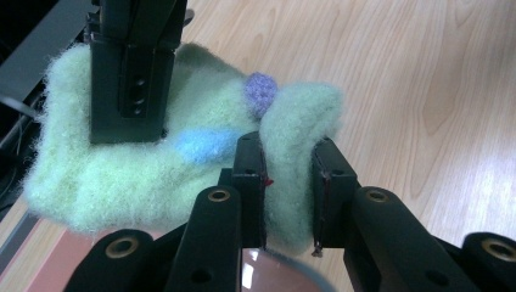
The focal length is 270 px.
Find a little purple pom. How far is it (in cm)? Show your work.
Pixel: (261, 83)
Edges: (244, 88), (272, 101)
Size in the image = √((272 - 244)² + (101 - 88)²) = 31 px
Physical size ≈ 1.1 cm
Distance = focal length · physical size / size in the image = 270 · 1.1 / 31 = 9.6 cm
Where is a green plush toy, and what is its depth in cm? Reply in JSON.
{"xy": [101, 187], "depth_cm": 10.4}
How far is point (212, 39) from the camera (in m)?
0.391
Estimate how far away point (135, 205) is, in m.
0.083
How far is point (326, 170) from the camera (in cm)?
7.5
